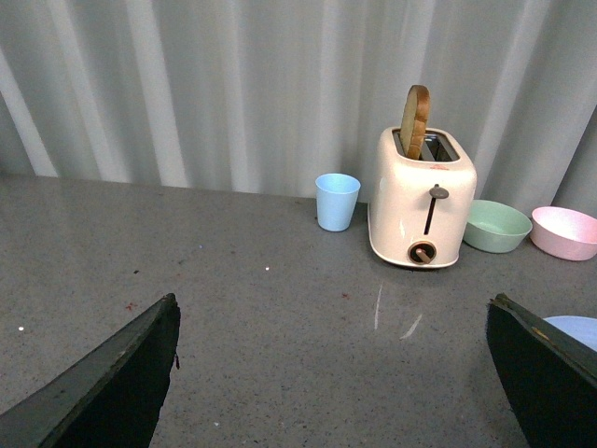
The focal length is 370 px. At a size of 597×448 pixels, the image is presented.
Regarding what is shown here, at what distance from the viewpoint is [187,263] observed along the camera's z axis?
0.566m

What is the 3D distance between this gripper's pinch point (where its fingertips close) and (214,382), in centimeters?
33.7

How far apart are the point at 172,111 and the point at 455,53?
1.683ft

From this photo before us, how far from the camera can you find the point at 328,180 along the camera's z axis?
67.9 centimetres

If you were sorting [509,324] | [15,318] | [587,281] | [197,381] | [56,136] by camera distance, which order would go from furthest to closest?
[56,136], [587,281], [15,318], [197,381], [509,324]

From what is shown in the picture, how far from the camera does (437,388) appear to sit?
39.4cm

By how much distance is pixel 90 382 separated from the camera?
66mm

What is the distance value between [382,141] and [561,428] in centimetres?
56.5

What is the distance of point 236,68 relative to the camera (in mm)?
636

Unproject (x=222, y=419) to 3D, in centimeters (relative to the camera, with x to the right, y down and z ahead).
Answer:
(-7.3, 18.3, 35.7)

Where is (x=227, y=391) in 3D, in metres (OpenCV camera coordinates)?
(-0.073, 0.167, 0.383)

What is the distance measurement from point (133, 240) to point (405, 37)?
21.83 inches

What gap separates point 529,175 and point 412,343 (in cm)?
44.3

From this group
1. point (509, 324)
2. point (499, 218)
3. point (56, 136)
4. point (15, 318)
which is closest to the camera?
point (509, 324)

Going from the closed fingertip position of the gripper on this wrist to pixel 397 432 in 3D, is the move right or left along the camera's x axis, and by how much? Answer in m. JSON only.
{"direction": "right", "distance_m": 0.086}

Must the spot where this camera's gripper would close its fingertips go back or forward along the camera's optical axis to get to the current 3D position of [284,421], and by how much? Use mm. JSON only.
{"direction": "forward", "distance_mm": 255}

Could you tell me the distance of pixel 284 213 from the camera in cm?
71.1

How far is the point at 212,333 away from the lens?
1.475 ft

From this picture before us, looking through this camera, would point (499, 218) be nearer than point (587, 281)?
No

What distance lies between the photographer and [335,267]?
569 mm

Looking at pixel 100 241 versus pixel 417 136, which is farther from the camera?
pixel 100 241

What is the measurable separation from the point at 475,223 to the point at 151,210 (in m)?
0.614

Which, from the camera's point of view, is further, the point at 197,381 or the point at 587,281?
the point at 587,281

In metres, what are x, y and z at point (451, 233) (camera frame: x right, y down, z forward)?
(0.217, 0.006, 0.523)

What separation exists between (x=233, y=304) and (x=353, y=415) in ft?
0.682

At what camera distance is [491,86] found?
61.8 centimetres

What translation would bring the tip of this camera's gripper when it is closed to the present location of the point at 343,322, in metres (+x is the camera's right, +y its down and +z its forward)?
(0.049, 0.096, 0.369)
